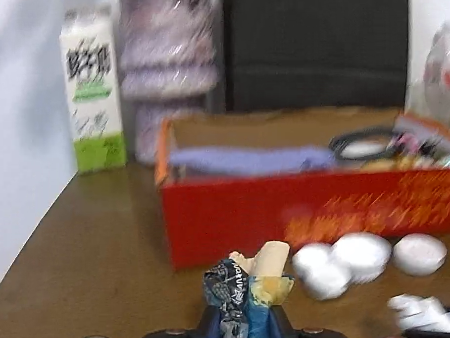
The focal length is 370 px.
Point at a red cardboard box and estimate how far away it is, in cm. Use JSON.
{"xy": [214, 217], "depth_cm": 25.8}
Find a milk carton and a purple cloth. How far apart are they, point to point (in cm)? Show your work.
Milk carton: pixel (88, 36), depth ≈ 40.9 cm
Purple cloth: pixel (230, 161), depth ≈ 31.4 cm
Offset across the image ≈ 27.2 cm
Depth offset = 40.9 − 31.4 = 9.5 cm
Total distance = √(offset across the image² + depth offset²) = √(27.2² + 9.5²) = 28.8 cm
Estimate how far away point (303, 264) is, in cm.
26.1
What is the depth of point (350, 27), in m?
0.437
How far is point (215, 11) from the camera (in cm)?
49.2
